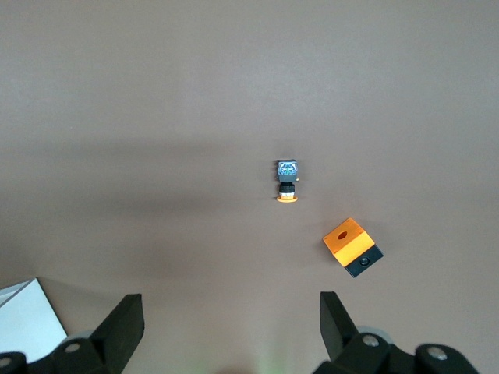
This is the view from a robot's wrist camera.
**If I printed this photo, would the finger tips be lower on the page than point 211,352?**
No.

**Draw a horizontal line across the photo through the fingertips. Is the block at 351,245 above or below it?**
In the photo, the block at 351,245 is above the fingertips.

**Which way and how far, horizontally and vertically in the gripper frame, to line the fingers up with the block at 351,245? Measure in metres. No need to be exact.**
In gripper coordinates, pointing the fingers straight at the block at 351,245 calls for a shift of 0.19 metres to the right and 0.08 metres down.

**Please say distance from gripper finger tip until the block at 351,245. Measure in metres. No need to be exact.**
The separation between the fingertips and the block at 351,245 measures 0.42 metres.

